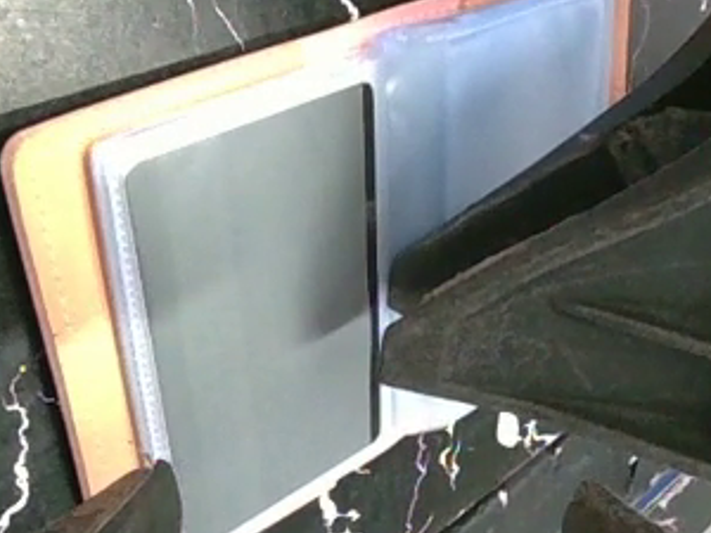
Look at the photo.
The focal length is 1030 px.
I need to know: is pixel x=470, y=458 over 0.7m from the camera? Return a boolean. false
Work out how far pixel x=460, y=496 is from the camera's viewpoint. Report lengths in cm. 28.9cm
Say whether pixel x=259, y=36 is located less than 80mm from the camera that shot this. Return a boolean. false
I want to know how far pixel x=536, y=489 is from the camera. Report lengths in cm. 32.1cm
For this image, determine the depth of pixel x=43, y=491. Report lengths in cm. 18.7cm
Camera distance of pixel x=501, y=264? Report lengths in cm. 18.4cm
